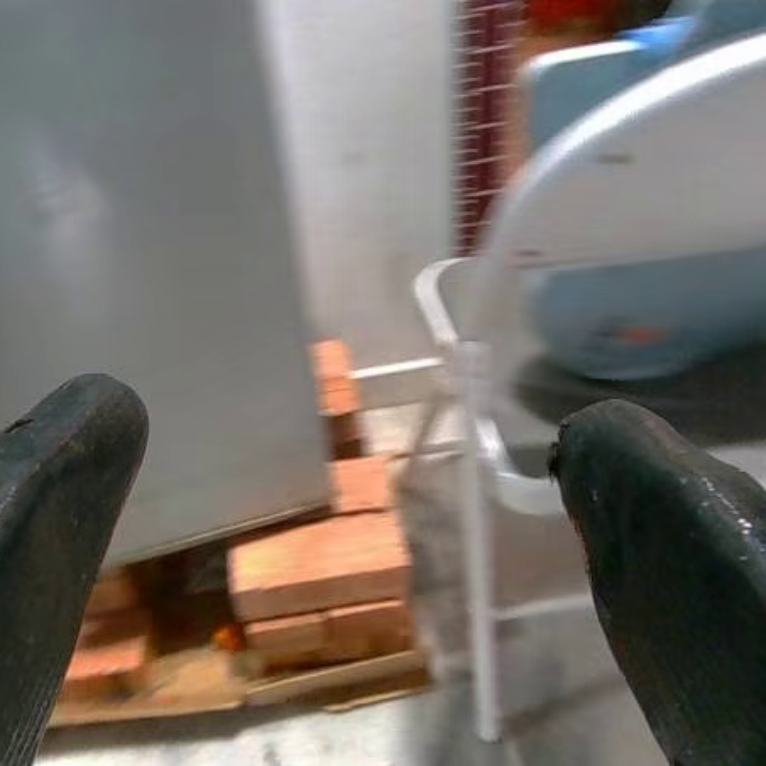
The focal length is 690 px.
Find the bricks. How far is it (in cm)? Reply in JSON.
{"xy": [315, 585], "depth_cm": 80.8}
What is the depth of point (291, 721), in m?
0.863
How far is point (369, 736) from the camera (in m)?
0.838
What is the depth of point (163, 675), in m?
0.919
